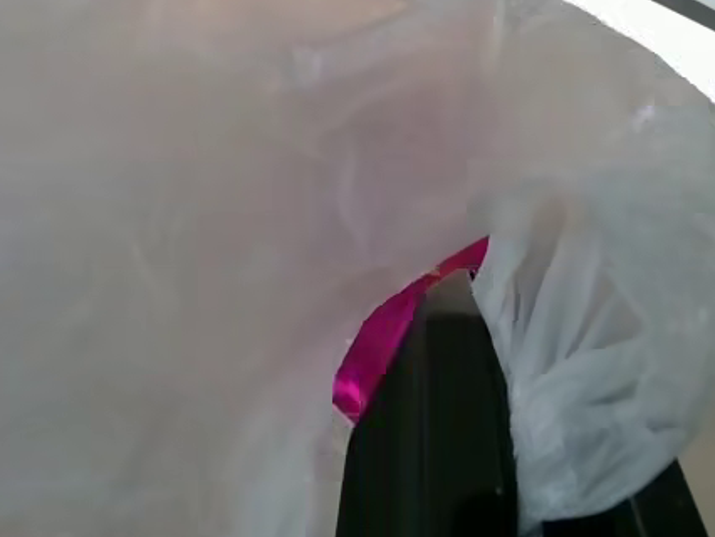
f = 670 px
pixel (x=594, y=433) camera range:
0.06 m
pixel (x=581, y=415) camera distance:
0.06 m
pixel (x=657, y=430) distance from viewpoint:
0.06 m
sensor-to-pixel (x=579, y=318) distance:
0.07 m
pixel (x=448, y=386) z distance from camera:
0.06 m
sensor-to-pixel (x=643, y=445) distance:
0.06 m
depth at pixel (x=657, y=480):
0.06 m
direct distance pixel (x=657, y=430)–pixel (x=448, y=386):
0.02 m
